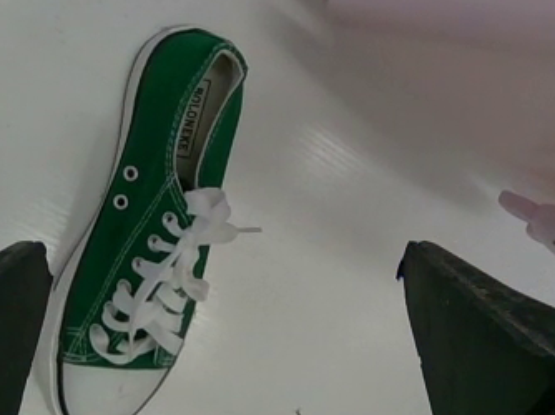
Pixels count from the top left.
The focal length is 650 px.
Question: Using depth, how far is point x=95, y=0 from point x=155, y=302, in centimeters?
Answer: 17.3

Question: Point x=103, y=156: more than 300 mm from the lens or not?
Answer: Yes.

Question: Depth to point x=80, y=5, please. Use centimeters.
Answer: 35.6

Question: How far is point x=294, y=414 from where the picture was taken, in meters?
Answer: 0.525

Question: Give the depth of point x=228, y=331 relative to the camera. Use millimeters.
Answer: 470

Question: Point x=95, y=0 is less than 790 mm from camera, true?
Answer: Yes.

